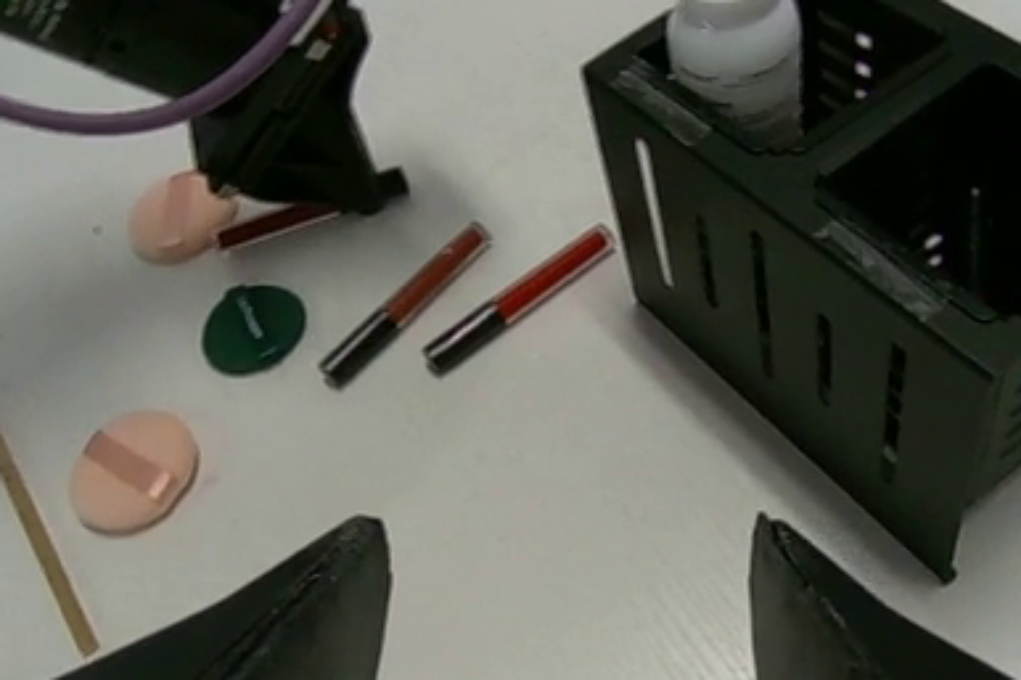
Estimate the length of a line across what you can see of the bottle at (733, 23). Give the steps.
True size ≈ 4.3 cm
Endpoints: (667, 23), (800, 23)
Size in the image = 800 - 667 = 133 px
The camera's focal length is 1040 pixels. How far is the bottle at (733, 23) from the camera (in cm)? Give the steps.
Distance from the camera = focal length · true size / size in the image = 1040 · 4.3 / 133 = 33.6 cm
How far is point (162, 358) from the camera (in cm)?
50.2
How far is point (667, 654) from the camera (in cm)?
37.8
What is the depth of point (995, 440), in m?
0.325
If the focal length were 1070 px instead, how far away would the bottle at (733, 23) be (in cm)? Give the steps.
Distance from the camera = focal length · true size / size in the image = 1070 · 4.3 / 133 = 34.6 cm
